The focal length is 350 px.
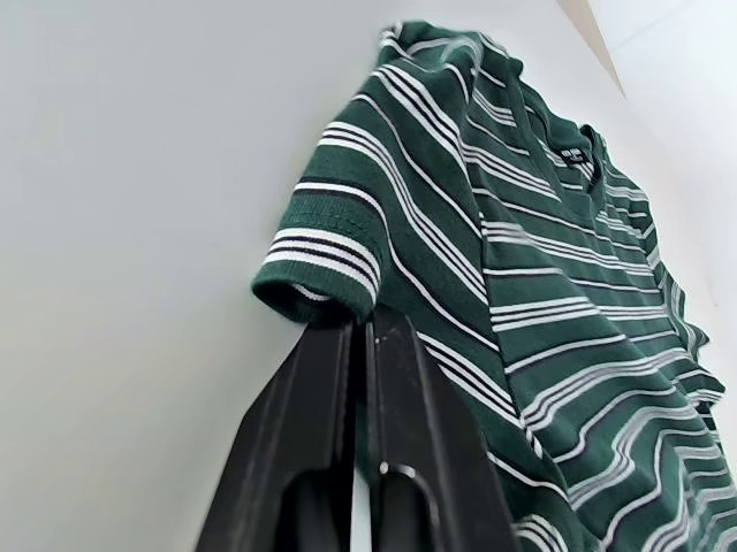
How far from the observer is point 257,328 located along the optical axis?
84mm

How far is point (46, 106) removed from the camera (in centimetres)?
7.3

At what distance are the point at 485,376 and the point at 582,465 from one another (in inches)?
2.55

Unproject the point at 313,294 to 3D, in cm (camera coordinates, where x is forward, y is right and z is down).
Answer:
(8.1, -1.3, 0.0)

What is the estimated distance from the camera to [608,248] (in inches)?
10.39

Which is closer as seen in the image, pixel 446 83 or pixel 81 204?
pixel 81 204

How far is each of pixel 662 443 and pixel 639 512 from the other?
0.05 m

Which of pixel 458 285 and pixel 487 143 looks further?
pixel 487 143

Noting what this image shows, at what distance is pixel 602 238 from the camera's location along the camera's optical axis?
0.851ft

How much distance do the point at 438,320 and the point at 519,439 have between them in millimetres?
50

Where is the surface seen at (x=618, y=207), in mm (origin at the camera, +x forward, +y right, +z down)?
(314, 223, -79)

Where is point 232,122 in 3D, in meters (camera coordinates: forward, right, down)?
(0.095, -0.038, -0.047)

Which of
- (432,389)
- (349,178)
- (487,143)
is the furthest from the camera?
(487,143)

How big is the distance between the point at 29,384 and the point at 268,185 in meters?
0.07

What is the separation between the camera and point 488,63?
197 millimetres

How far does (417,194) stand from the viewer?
4.90 inches

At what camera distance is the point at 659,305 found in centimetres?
30.0

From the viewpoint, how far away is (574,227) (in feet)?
0.73

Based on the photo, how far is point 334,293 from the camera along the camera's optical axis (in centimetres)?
7.9

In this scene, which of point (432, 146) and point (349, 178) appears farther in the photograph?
point (432, 146)

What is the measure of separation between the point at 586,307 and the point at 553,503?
0.302 feet

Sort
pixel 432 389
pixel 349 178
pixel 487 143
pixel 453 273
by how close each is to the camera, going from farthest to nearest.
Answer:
pixel 487 143, pixel 453 273, pixel 349 178, pixel 432 389

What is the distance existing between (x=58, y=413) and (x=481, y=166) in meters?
0.18
